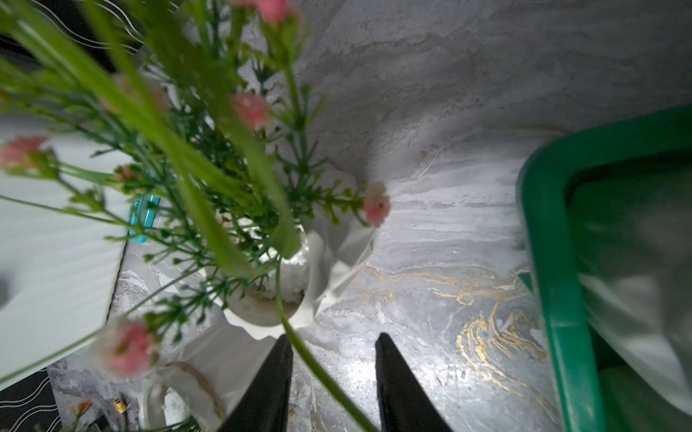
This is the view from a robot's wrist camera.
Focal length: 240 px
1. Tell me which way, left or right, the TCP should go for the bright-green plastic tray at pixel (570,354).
Confirmed: right.
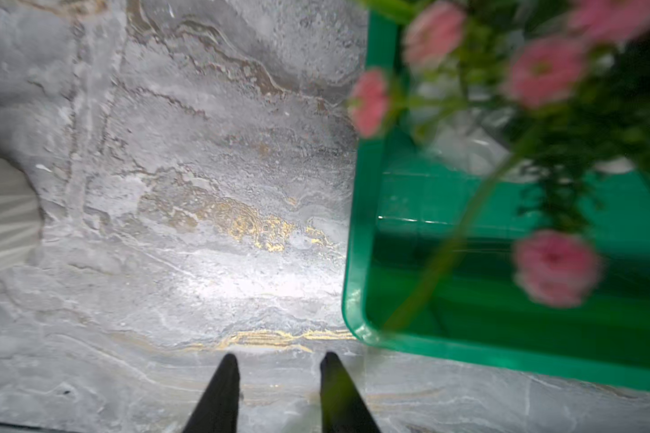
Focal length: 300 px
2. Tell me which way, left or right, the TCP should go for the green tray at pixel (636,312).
Confirmed: right.
